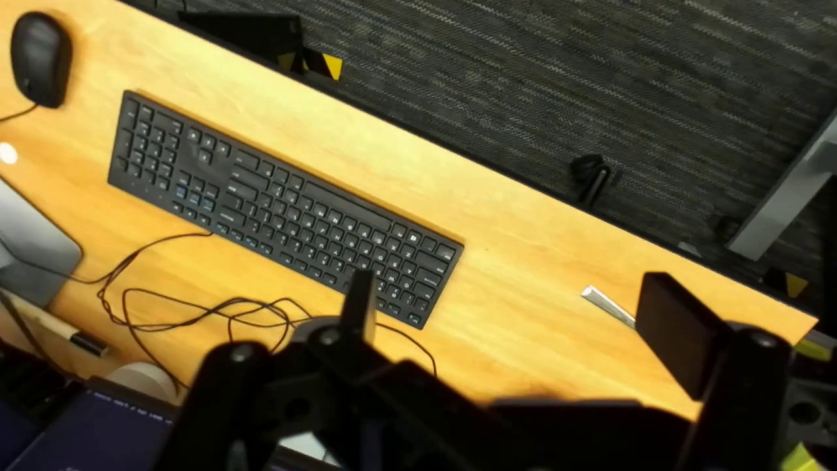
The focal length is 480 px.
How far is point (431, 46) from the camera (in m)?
1.269
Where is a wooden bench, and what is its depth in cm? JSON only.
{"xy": [536, 275], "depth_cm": 56.5}
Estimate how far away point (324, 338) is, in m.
0.111
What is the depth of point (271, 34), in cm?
116.0
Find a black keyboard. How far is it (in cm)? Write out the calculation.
Location: (284, 213)
Endpoints: (115, 136), (443, 288)
Size in pixels = √((443 − 115)² + (288 − 136)²) = 362 px
True size ≈ 46.6 cm
Distance = focal length × true size ÷ size in pixels = 480 × 46.6 ÷ 362 = 61.8 cm
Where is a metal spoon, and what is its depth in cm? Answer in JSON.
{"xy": [609, 306], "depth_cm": 56.1}
